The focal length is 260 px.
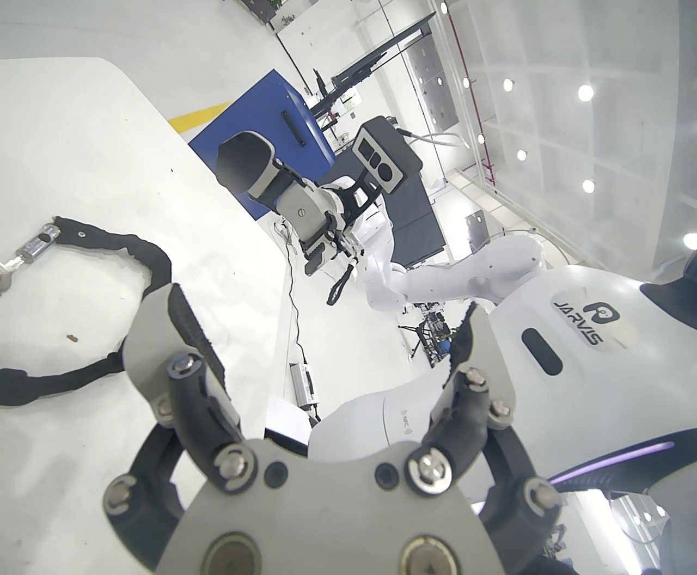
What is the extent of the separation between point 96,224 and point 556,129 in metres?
6.289

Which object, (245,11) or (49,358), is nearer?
(49,358)

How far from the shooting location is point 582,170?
4.171 m

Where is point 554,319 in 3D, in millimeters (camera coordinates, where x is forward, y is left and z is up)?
(319, -281, -36)

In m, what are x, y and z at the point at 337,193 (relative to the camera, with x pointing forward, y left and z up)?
(0.334, -0.006, 0.126)

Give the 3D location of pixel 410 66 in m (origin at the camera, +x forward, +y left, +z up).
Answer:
(5.423, -1.680, 4.912)

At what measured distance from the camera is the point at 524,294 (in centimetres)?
37.7

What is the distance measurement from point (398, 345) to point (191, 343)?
485.3cm

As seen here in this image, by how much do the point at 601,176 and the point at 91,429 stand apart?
6195 millimetres

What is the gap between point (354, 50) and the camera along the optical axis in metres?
5.481

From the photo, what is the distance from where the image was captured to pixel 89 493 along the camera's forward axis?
0.203m

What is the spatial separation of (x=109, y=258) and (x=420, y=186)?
4.355 metres

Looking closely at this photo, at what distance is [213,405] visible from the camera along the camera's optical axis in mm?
69

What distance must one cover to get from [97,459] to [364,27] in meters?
7.708

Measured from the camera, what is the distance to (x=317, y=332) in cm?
221.5

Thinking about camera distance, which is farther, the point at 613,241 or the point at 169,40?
the point at 613,241

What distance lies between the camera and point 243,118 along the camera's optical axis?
974 mm

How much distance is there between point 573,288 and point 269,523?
43.4cm

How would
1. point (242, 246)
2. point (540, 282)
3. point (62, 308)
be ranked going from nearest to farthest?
point (62, 308), point (540, 282), point (242, 246)

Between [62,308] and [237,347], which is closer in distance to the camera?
[62,308]

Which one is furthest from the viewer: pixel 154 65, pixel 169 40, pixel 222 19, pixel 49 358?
pixel 222 19

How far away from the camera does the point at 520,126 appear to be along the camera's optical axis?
193.55 inches

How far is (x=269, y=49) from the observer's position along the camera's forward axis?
4.972 m
